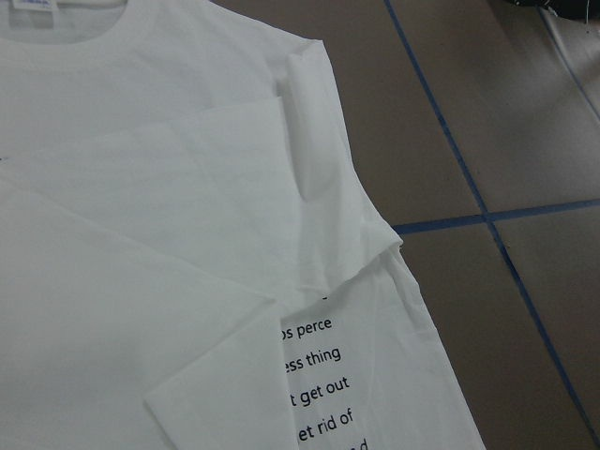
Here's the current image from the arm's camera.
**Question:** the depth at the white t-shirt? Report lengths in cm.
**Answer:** Roughly 32.1 centimetres from the viewpoint.

